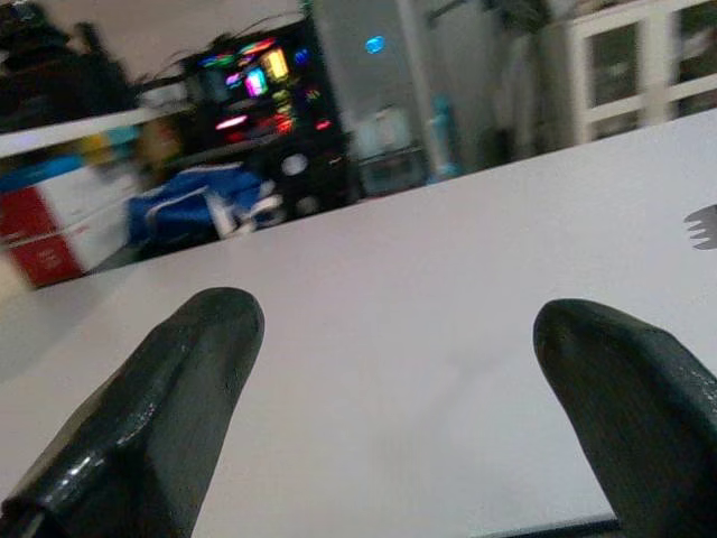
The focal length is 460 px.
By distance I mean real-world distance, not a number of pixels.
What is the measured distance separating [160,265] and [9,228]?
1.160 feet

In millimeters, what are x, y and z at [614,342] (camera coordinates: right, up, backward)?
(42, -12, -76)

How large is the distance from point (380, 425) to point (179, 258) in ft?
2.099

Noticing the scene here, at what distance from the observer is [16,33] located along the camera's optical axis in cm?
98.6

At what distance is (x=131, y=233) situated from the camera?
3.264 ft

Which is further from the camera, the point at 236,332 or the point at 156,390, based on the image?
the point at 236,332

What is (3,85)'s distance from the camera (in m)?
0.998

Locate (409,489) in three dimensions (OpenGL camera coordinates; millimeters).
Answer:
(28, -129, -268)

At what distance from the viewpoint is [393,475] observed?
28.0 cm

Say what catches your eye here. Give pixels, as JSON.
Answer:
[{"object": "fork tines", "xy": [700, 228]}]

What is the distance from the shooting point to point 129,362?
0.069 m

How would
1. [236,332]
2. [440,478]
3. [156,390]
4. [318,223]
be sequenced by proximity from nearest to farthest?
[156,390] < [236,332] < [440,478] < [318,223]

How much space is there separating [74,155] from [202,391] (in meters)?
1.119

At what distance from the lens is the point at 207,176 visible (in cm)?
96.5

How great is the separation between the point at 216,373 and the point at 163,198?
955mm

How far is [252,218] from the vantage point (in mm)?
958

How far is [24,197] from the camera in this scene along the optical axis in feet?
2.890

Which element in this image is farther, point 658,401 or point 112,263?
point 112,263
